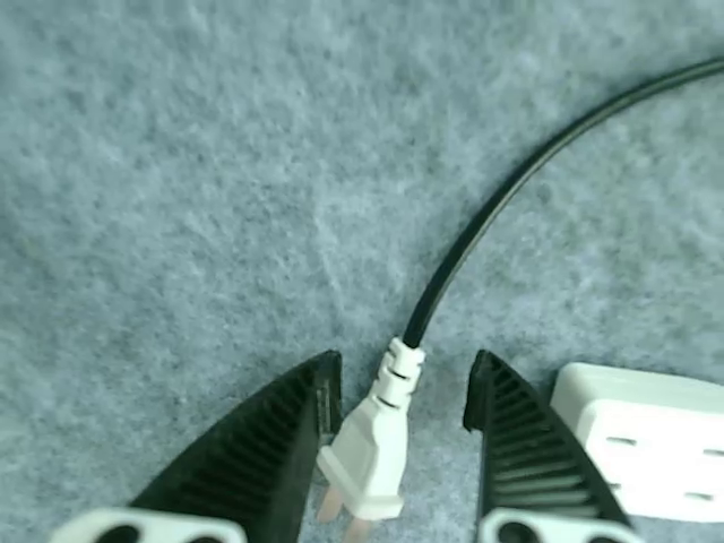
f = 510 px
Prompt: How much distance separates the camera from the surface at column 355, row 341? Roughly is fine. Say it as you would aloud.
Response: thirteen centimetres

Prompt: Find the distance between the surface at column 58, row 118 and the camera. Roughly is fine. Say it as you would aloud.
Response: eleven centimetres

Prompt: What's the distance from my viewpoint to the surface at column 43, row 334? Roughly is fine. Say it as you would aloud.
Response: thirteen centimetres

